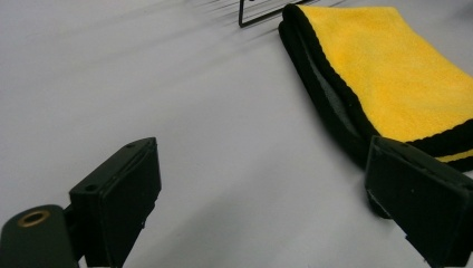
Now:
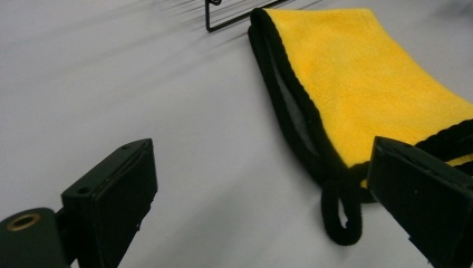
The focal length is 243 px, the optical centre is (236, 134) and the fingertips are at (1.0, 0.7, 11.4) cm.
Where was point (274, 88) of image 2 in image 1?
[311, 77]
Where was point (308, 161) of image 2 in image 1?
[350, 141]
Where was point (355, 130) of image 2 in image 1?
[392, 114]
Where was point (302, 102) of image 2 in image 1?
[340, 88]
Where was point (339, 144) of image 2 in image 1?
[379, 126]
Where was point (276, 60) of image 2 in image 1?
[310, 51]
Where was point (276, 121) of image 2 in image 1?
[312, 107]
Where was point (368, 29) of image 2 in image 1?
[394, 26]
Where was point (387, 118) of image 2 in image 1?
[422, 105]
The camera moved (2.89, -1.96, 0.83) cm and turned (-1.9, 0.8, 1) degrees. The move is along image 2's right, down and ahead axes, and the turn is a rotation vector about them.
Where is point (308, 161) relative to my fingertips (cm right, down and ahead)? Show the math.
In image 1: (350, 141)
Lens distortion: small
With the camera's turn undone = (350, 141) rotated by (1.9, -0.8, -1) degrees = (346, 131)
Parallax in x = 346 - 308 = 38 px
Pixels from centre = 346 - 236 = 110 px
Depth = (focal length * move right - pixels from centre * move ahead) / parallax = (243 * 2.89 - 110 * 0.83) / 38 = (702.27 - 91.3) / 38 = 610.97 / 38 = 16.1 cm
Right of the camera = (x - centre x) * depth / focal length = (308 - 236) * 16.1 / 243 = 4.8 cm
Down from the camera = (y - centre y) * depth / focal length = (161 - 134) * 16.1 / 243 = 1.8 cm
From the fingertips = (right, down, depth) - fingertips = (4.8, 1.8, 16.1) - (1.0, 0.7, 11.4) = (3.8, 1.1, 4.7) cm
Between the fingers? no
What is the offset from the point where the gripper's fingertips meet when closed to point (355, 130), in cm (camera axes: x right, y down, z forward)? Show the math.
In image 1: (392, 114)
Lens distortion: small
With the camera's turn undone = (392, 114) rotated by (1.9, -0.8, -1) degrees = (387, 103)
Parallax in x = 387 - 355 = 32 px
Pixels from centre = 387 - 236 = 151 px
Depth = (focal length * move right - pixels from centre * move ahead) / parallax = (243 * 2.89 - 151 * 0.83) / 32 = (702.27 - 125.33) / 32 = 576.94 / 32 = 18.0 cm
Right of the camera = (x - centre x) * depth / focal length = (355 - 236) * 18.0 / 243 = 8.8 cm
Down from the camera = (y - centre y) * depth / focal length = (130 - 134) * 18.0 / 243 = -0.3 cm
From the fingertips = (right, down, depth) - fingertips = (8.8, -0.3, 18.0) - (1.0, 0.7, 11.4) = (7.8, -1.0, 6.6) cm
Between the fingers? no
